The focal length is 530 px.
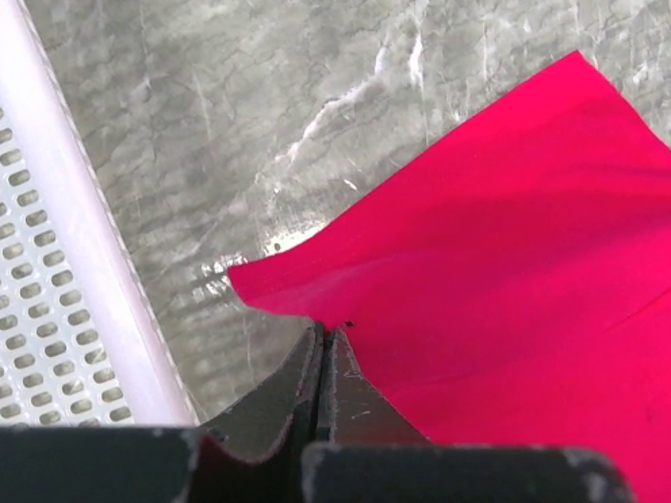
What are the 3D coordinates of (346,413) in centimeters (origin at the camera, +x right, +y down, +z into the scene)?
(0.2, 2.6, 8.5)

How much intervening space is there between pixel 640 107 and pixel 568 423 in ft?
0.48

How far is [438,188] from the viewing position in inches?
9.15

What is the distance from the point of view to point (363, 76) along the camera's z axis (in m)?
0.23

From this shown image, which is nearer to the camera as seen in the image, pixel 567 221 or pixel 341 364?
pixel 341 364

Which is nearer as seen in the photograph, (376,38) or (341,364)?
(341,364)

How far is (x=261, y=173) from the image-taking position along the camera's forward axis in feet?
0.78

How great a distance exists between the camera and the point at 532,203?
228mm

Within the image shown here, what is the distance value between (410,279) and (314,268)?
4.3 cm

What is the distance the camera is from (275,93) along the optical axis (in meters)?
0.24

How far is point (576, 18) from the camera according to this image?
0.23m

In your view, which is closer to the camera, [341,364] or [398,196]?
[341,364]

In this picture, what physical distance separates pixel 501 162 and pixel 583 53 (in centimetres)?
6.0

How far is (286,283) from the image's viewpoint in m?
0.24

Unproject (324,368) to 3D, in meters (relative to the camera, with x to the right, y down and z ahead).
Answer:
(-0.002, 0.025, 0.113)

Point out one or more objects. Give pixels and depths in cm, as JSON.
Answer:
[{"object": "spread t-shirt", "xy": [566, 262], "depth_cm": 22.7}, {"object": "basket", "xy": [11, 222], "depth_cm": 23.7}]

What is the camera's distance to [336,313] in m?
0.23

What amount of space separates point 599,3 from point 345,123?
0.12 meters
